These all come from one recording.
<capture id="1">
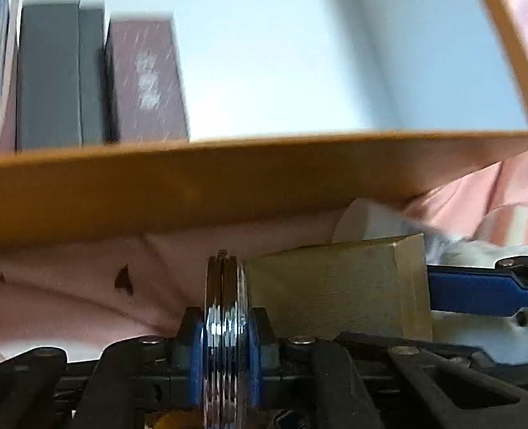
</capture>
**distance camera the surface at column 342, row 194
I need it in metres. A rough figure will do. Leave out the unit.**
0.23

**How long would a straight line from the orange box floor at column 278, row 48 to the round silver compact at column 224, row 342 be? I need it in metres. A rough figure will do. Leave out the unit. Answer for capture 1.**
0.21

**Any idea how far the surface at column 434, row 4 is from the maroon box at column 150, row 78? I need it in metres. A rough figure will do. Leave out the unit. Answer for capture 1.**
0.19

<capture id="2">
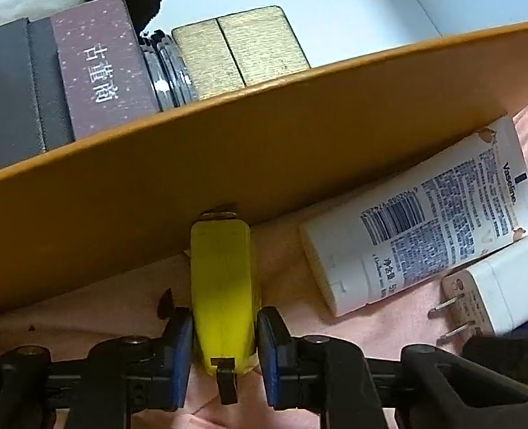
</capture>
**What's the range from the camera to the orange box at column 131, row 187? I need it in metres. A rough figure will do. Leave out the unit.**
0.11

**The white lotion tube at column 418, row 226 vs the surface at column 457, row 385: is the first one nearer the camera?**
No.

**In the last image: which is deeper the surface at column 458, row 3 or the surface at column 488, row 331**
surface at column 458, row 3

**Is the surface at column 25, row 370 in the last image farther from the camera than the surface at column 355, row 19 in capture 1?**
No.

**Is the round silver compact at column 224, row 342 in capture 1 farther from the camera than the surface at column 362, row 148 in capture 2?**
No.

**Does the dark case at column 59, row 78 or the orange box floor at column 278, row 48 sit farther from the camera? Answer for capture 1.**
orange box floor

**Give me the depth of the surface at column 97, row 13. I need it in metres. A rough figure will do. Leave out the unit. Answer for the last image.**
0.13

